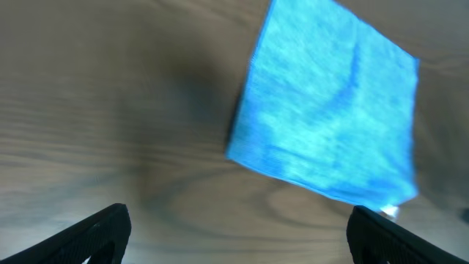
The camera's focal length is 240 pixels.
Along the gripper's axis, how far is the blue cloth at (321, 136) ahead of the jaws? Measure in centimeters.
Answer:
Still 21.2 cm.
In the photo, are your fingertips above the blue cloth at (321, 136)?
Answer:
No.
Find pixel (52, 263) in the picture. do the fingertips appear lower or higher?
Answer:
The fingertips are higher in the picture.
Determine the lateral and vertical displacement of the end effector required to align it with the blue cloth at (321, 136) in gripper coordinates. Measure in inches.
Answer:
It's 4.5 in right and 2.8 in down in the gripper's frame.
